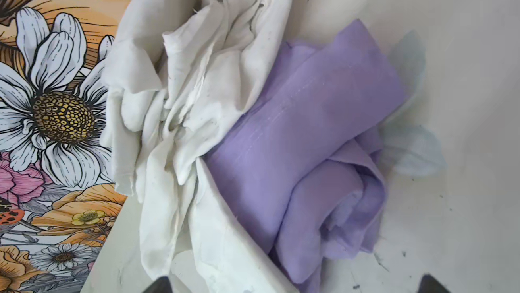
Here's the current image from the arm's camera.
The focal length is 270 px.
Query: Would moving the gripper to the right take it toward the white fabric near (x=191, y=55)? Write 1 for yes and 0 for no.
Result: 0
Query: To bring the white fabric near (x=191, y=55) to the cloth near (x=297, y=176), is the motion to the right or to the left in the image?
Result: right
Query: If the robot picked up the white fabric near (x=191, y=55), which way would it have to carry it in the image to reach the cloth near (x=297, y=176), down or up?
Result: down
